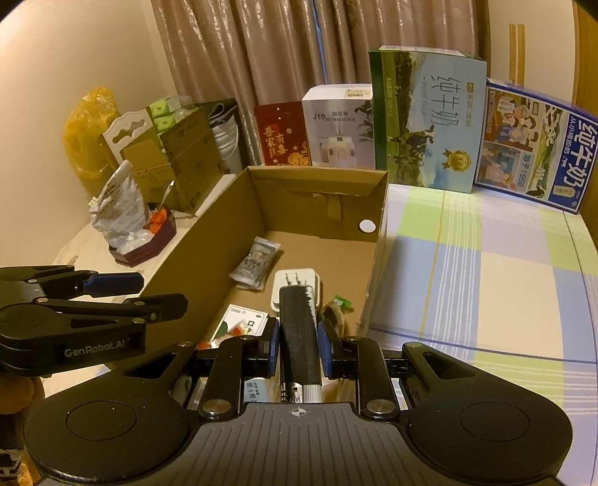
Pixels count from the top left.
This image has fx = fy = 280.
Does the surface at (329, 38) sit beyond the 0.6 m mark from the camera? True or false? Answer: True.
If you stretched a string from the surface at (280, 246) straight to the dark flat bar located at (299, 329), how long would it be? Answer in a sentence. Answer: The dark flat bar located at (299, 329) lies at a distance from the surface at (280, 246) of about 0.32 m.
which one closer to camera, the surface at (280, 246) or the surface at (205, 344)? Answer in a sentence. Answer: Between the surface at (205, 344) and the surface at (280, 246), the nearer to the camera turns out to be the surface at (205, 344).
Guess how far the dark flat bar located at (299, 329) is from the lens. Answer in a sentence. Answer: The estimated depth of the dark flat bar located at (299, 329) from the camera is 0.14 m.
Estimate the camera's range to the worktop located at (486, 269). Answer in a sentence. Answer: The z-distance from the camera to the worktop located at (486, 269) is 0.36 m.
If you measured straight from the worktop located at (486, 269) to the surface at (329, 38) with a ruler, what would you get? Answer in a sentence. Answer: A straight line from the worktop located at (486, 269) to the surface at (329, 38) would be 1.25 m long.
What's the camera's distance to the surface at (252, 279)? Answer in a sentence. Answer: The surface at (252, 279) lies at roughly 0.39 m from the camera.
The surface at (232, 236) to the surface at (205, 344), how far? Answer in a sentence. Answer: The distance from the surface at (232, 236) to the surface at (205, 344) is 0.16 m.
